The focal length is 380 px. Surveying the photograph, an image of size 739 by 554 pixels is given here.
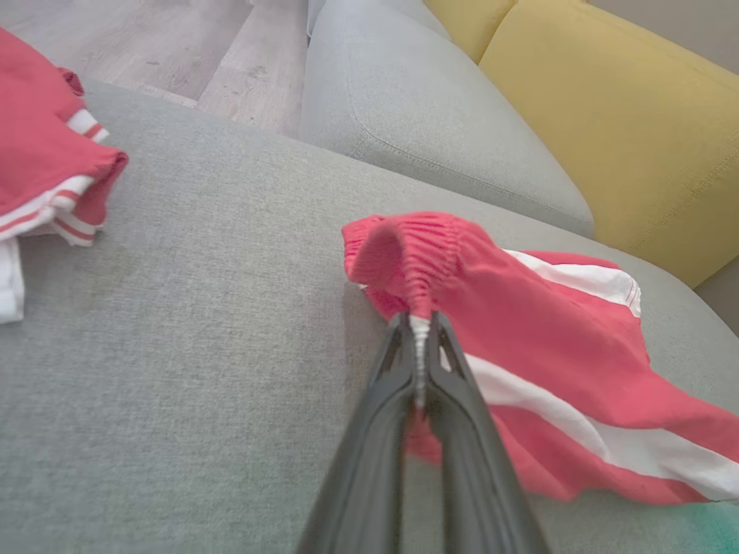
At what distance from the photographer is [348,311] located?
0.23 m

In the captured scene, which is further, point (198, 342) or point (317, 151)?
point (317, 151)

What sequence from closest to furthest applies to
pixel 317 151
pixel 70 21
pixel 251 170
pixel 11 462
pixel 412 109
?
pixel 11 462
pixel 251 170
pixel 317 151
pixel 412 109
pixel 70 21

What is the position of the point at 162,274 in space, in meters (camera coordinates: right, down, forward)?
(-0.105, -0.001, 0.206)

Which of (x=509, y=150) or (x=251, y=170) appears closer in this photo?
(x=251, y=170)

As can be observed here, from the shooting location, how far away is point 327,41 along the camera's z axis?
953 millimetres

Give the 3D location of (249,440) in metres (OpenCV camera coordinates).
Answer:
(-0.051, 0.070, 0.164)

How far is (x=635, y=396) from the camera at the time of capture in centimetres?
19.3

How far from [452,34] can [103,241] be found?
1946mm

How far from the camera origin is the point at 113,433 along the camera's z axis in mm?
151

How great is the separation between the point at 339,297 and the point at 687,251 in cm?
81.2

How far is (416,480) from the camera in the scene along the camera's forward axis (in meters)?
0.17

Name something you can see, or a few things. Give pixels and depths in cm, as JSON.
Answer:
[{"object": "yellow cushion", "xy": [642, 131], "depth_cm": 72.5}]

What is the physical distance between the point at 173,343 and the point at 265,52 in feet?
5.48

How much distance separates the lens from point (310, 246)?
0.848 feet

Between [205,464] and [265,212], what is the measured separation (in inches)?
6.50

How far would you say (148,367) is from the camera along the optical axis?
17.1cm

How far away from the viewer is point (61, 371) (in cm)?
15.9
